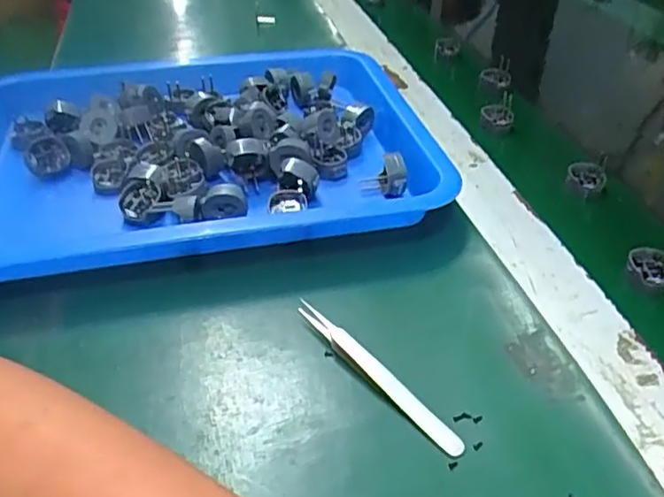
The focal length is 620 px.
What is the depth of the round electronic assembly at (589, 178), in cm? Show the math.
Edge pixels: (566, 178), (607, 178)
Actual size across the view ≈ 3.0 cm
Size in the image = 607 - 566 = 41 px
Distance from the camera = focal length * actual size / size in the image = 620 * 3.0 / 41 = 45.4 cm
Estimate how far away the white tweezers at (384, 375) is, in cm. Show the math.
Edge pixels: (302, 305), (463, 454)
Actual size across the view ≈ 10.6 cm
Size in the image = sqrt((463 - 302)^2 + (454 - 305)^2) = 219 px
Distance from the camera = focal length * actual size / size in the image = 620 * 10.6 / 219 = 30.0 cm
